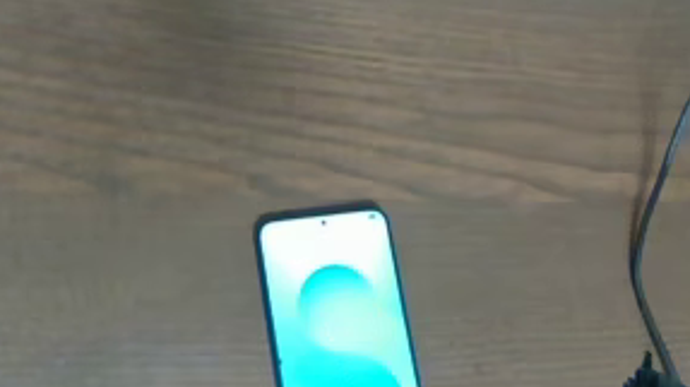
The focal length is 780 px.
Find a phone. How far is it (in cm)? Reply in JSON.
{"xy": [340, 342], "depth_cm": 40.3}
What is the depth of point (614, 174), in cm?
49.9
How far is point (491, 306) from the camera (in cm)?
44.3
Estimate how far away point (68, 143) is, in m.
0.40
